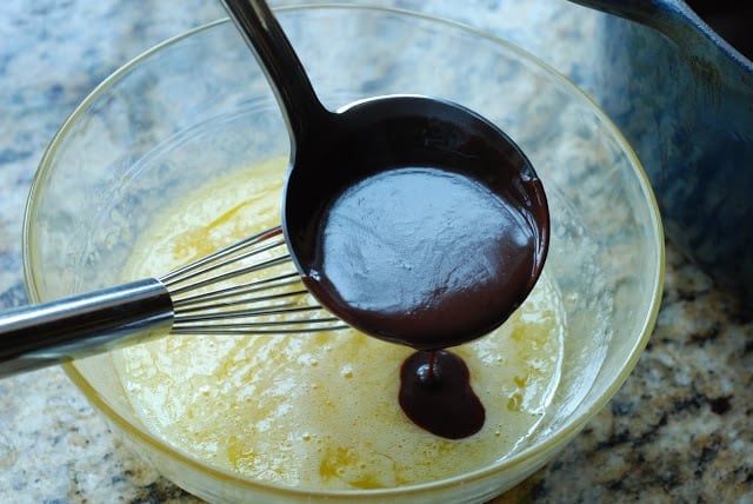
Distance from camera to the surface at (210, 57): does it exceed 10 inches? Answer yes or no.
Answer:
yes
Distance from camera to the drop of chocolate: does it exceed 60 inches? Answer yes or no.
Answer:
no
Distance from camera to the surface at (546, 46): does it exceed 10 inches? Answer yes or no.
Answer:
yes
Distance from camera to the surface at (154, 418): does it exceed 10 inches? Answer yes or no.
Answer:
yes
Distance from camera to the surface at (728, 251): does it exceed 10 inches? Answer yes or no.
Answer:
yes
Report the point-to-point distance between the drop of chocolate located at (440, 395) and the surface at (546, 46). Measure in inches. Round it. Say it as you would aloud.
Answer:
nine inches
What distance separates the surface at (210, 57) from the surface at (728, 251)? Measure in inches. Round it. Say it as you would aloud.
Answer:
nine inches
